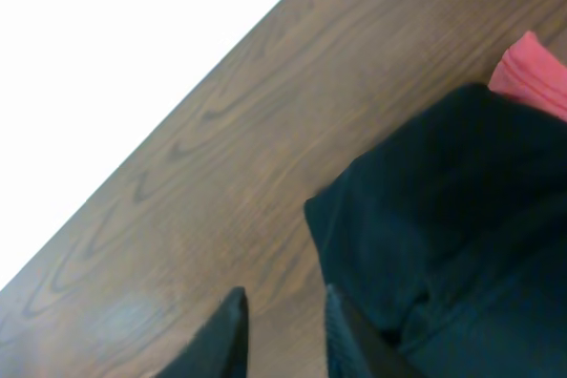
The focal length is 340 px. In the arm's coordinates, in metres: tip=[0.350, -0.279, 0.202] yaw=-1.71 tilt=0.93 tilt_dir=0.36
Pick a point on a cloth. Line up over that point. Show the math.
Cloth: pixel (531, 78)
Where the gripper would land: (419, 314)
Offset right in the image: about 0.092 m
Offset up in the image: about 0.146 m
Image right, in the arm's axes = (cos(yaw), sin(yaw)) = (cos(-1.71), sin(-1.71)) = (-0.139, -0.990)
Image up, in the arm's axes = (-sin(yaw), cos(yaw)) = (0.990, -0.139)
Move = offset right * image right + offset up * image up = 0.092 * (-0.139, -0.990) + 0.146 * (0.990, -0.139) = (0.132, -0.111) m
Target = tip + move = (0.350, -0.279) + (0.132, -0.111) = (0.482, -0.390) m
Length of the move = sqrt(0.132^2 + (-0.111)^2) = 0.172 m
Lined up already (within 0.02 m)? 0.172 >= 0.02, so no
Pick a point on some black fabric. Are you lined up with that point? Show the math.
Black fabric: pixel (466, 222)
Where the gripper would land: (419, 314)
Offset right in the image: about 0.037 m
Offset up in the image: about 0.057 m
Image right, in the arm's axes = (cos(yaw), sin(yaw)) = (cos(-1.71), sin(-1.71)) = (-0.139, -0.990)
Image up, in the arm's axes = (-sin(yaw), cos(yaw)) = (0.990, -0.139)
Move = offset right * image right + offset up * image up = 0.037 * (-0.139, -0.990) + 0.057 * (0.990, -0.139) = (0.051, -0.045) m
Target = tip + move = (0.350, -0.279) + (0.051, -0.045) = (0.401, -0.324) m
Length of the move = sqrt(0.051^2 + (-0.045)^2) = 0.068 m
Lined up (within 0.02 m)? 0.068 >= 0.02, so no
